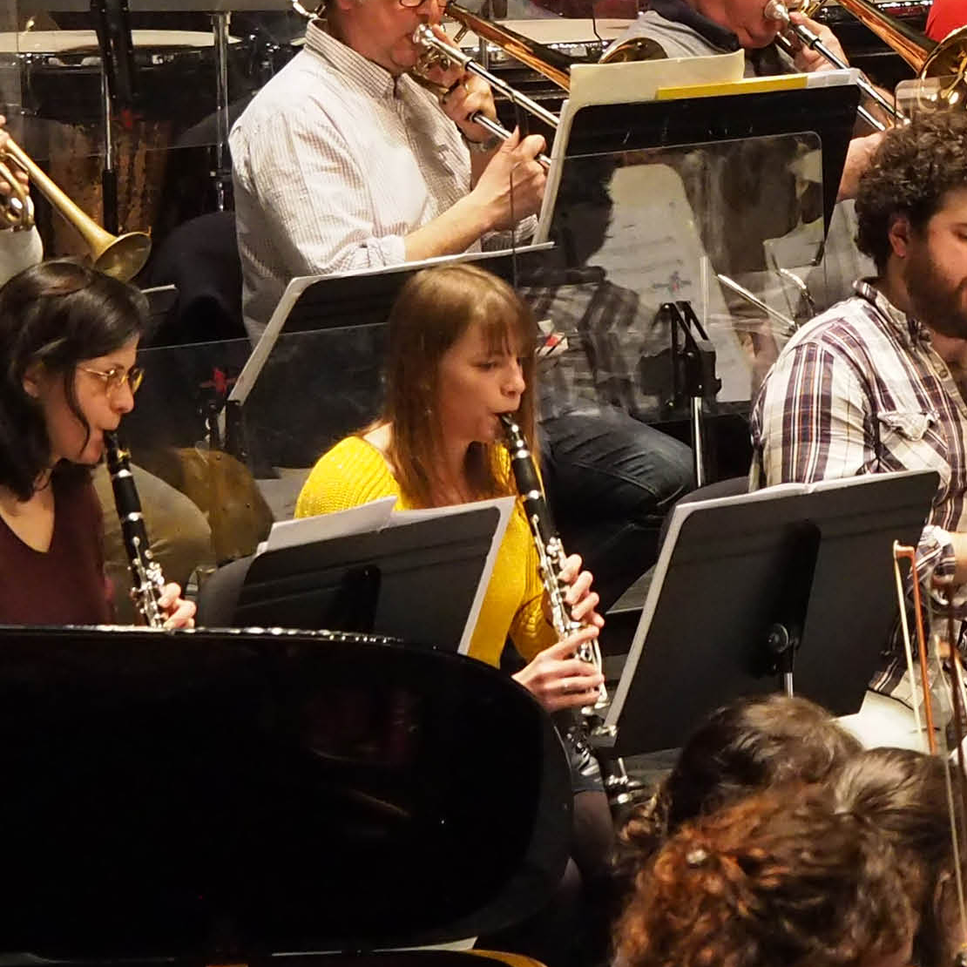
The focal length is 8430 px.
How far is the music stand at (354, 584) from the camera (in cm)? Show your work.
Edges: (253, 557), (488, 588)
Physical span ≈ 26.2 cm
Span in pixels = sqrt((488 - 253)^2 + (588 - 557)^2) = 237 px
Depth = focal length * physical span / span in pixels = 8430 * 26.2 / 237 = 931.9 cm
